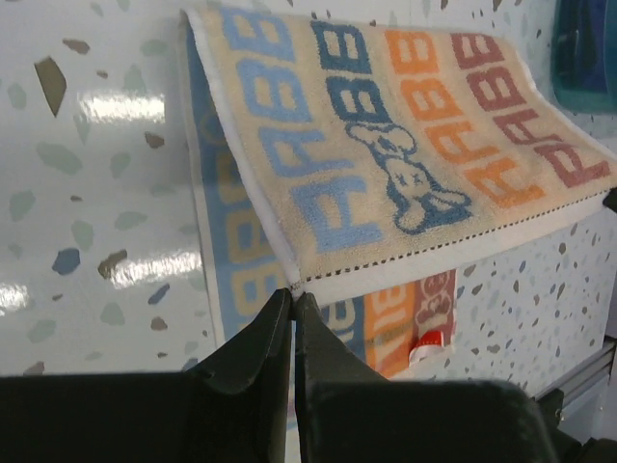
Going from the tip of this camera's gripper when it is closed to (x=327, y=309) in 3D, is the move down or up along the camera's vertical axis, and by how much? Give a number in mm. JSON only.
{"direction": "down", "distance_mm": 34}

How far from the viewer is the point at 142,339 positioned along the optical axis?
0.233 m

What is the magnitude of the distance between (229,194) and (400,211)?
0.115 metres

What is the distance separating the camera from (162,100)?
8.32 inches

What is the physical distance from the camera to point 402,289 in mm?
338

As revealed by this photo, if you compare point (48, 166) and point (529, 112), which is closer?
point (48, 166)

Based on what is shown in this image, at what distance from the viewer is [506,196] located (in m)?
0.214

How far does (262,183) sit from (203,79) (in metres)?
0.097

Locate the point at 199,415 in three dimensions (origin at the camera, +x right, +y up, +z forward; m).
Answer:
(-0.011, -0.017, 0.036)

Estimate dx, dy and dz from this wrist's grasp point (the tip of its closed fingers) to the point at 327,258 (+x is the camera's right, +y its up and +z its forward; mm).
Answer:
(13, 15, 4)

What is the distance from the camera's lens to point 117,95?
0.199 m

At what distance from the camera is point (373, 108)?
0.791ft

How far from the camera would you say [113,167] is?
0.206 m

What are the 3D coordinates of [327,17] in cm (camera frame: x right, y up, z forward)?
(0.9, 14.8, 25.4)

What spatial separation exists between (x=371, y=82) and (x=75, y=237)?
202 mm

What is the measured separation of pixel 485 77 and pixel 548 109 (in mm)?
53

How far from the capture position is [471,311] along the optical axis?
1.383 feet

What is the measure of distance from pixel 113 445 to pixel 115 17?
225 mm

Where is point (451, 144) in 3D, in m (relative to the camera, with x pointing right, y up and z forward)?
(0.090, 0.059, 0.246)

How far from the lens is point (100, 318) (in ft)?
0.715

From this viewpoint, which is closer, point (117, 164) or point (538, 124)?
point (117, 164)

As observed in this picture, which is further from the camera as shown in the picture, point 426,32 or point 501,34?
point 501,34

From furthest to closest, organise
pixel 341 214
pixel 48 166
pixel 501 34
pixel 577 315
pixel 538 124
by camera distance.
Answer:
pixel 577 315 > pixel 501 34 > pixel 538 124 > pixel 48 166 > pixel 341 214

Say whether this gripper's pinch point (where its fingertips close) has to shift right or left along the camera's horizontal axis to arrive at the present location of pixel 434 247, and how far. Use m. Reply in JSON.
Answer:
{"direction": "right", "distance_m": 0.065}

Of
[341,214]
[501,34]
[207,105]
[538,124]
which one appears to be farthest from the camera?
[501,34]

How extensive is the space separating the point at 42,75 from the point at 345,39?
0.173 meters

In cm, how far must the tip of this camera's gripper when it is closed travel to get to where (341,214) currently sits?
4.4
